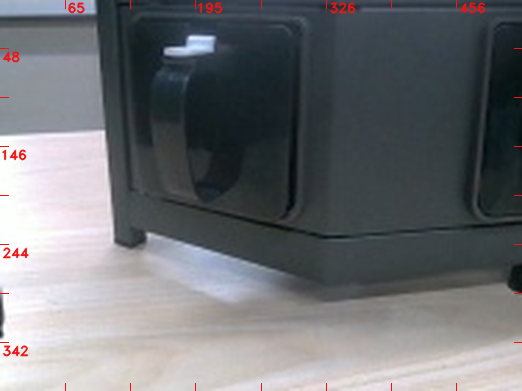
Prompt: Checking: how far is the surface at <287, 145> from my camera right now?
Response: 0.250 metres

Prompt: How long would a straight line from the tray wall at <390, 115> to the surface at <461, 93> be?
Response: 0.033 metres

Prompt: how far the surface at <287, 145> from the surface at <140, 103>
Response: 0.084 metres

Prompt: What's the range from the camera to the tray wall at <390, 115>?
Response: 0.244 metres

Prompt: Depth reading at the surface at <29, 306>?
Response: 0.256 metres

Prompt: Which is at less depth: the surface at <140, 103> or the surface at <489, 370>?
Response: the surface at <489, 370>

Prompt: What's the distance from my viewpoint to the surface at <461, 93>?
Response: 0.251 metres

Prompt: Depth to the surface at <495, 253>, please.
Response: 0.281 metres

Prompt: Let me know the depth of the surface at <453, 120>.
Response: 0.253 metres

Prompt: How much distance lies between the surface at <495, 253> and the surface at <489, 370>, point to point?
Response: 0.071 metres

